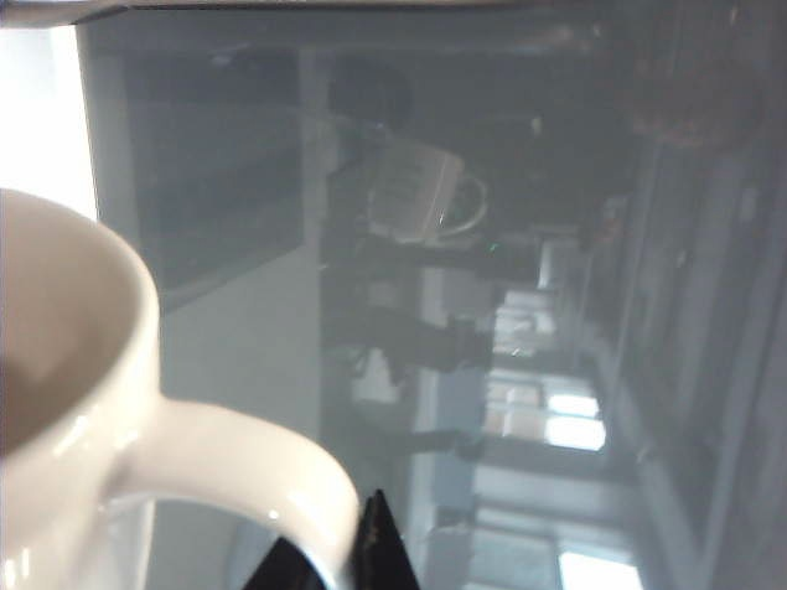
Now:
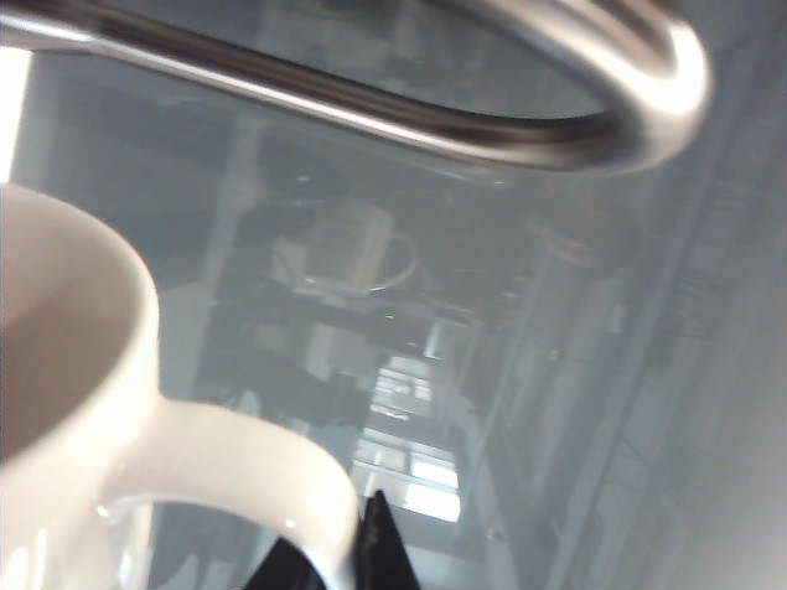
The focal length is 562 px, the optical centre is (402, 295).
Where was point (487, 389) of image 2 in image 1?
[613, 309]
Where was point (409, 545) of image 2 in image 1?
[557, 478]
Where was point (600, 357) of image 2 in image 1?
[737, 252]
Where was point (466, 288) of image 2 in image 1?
[573, 206]
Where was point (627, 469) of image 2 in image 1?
[786, 368]
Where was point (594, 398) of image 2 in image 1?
[736, 298]
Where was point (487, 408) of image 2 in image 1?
[616, 328]
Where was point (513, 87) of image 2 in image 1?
out of view
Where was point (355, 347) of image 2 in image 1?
[466, 289]
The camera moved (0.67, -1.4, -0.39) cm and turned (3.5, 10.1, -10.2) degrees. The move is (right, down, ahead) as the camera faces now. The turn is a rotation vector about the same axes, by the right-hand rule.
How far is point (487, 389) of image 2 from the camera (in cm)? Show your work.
In image 1: (613, 309)
Lens distortion: small
Corrected for the turn = (613, 309) rotated by (-3.5, -10.1, 10.2) degrees = (499, 369)
Parallax in y = 369 - 389 = -20 px
Pixels from centre = 369 - 295 = 74 px
Depth = (focal length · move down - pixels from centre · move ahead) / parallax = (562 · (-1.4) - 74 · (-0.39)) / (-20) = (-786.8 - (-28.86)) / (-20) = -757.94 / (-20) = 37.9 cm
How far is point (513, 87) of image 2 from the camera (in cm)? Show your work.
In image 1: out of view, so can't triangulate
Depth ≈ 33.0 cm
